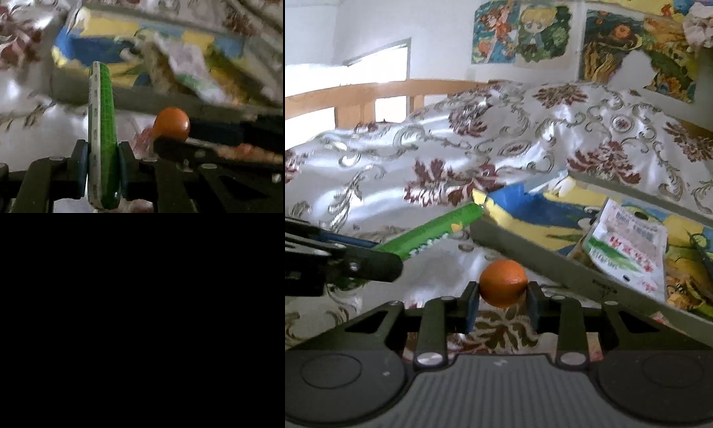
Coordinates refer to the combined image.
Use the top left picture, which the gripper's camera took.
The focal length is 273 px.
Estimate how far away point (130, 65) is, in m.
0.385
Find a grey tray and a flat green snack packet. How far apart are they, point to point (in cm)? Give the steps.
Grey tray: at (142, 96), depth ≈ 27.8 cm
Flat green snack packet: at (103, 123), depth ≈ 15.6 cm
Offset across the image ≈ 4.2 cm
Depth offset = 27.8 − 15.6 = 12.2 cm
Straight-line distance = √(offset across the image² + depth offset²) = √(4.2² + 12.2²) = 12.9 cm
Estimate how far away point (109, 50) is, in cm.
40.6
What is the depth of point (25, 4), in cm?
42.7
